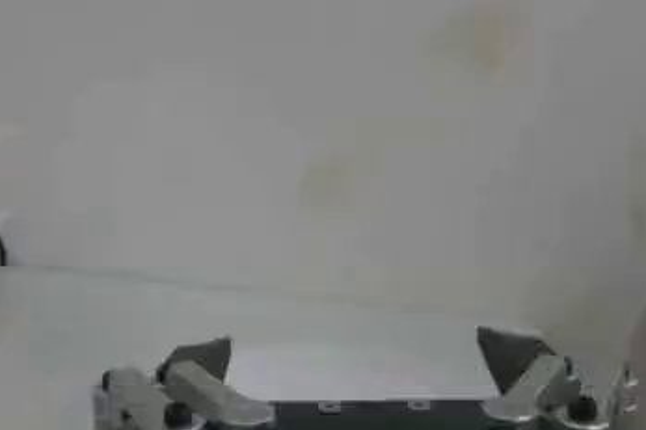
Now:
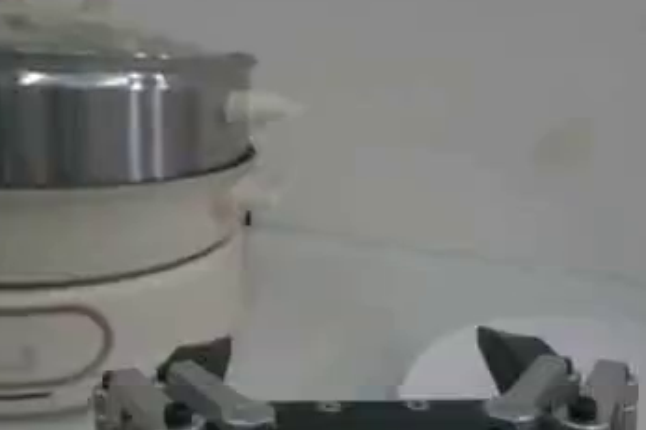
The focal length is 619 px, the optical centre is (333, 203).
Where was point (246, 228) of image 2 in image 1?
[5, 268]
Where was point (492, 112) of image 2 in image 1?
[260, 147]
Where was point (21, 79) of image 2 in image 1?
out of view
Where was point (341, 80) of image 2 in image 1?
[108, 112]
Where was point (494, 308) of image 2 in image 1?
[255, 340]
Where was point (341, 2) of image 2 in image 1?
[106, 33]
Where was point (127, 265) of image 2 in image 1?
out of view
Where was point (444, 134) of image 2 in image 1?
[214, 168]
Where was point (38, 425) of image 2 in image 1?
out of view
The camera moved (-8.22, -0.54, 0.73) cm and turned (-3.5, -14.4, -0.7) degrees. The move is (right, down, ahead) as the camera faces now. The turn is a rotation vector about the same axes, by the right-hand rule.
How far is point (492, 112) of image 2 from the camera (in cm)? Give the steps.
In image 1: (260, 147)
Lens distortion: small
Without the rotation = (260, 147) rotated by (3.5, 14.4, 0.7) degrees = (417, 108)
Disparity in x = 417 - 492 = -75 px
Pixels from centre = 417 - 333 = 84 px
Depth = (focal length * move right - pixels from centre * move ahead) / disparity = (619 * (-8.22) - 84 * 0.73) / (-75) = (-5088.18 - 61.32) / (-75) = -5149.5 / (-75) = 68.7 cm
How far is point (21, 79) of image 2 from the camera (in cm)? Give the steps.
In image 1: out of view, so can't triangulate
Estimated depth: about 33.1 cm
